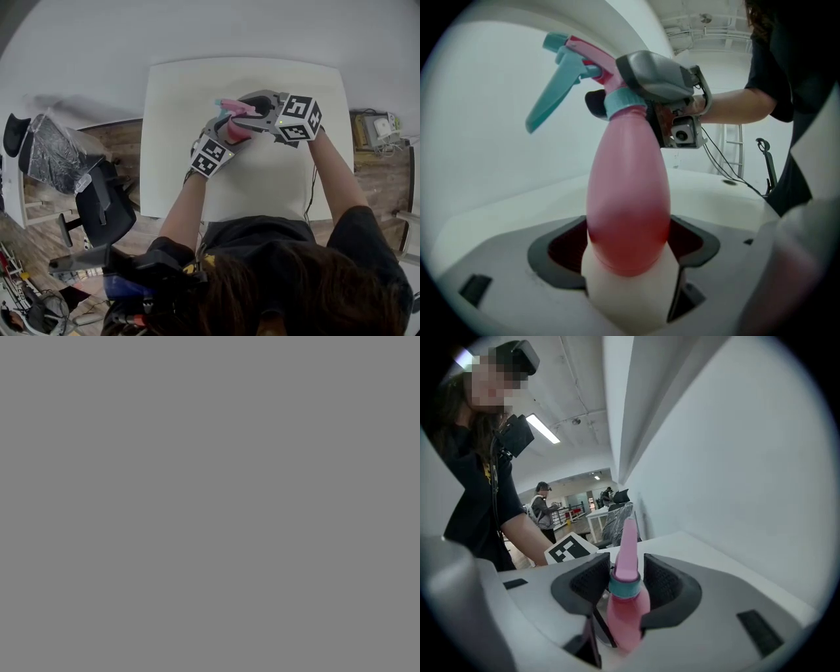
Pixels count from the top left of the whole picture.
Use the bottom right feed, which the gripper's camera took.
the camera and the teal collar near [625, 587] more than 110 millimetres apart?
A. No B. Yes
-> A
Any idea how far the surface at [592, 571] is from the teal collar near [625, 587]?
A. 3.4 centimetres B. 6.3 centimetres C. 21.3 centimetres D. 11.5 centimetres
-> A
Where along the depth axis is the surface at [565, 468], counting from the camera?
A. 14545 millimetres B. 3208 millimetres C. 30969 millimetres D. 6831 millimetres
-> B
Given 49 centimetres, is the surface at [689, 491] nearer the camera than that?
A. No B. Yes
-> B
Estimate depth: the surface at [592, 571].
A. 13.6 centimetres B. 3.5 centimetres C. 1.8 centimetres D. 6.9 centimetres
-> D
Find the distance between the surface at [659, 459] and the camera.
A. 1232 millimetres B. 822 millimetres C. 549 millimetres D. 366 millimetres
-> C
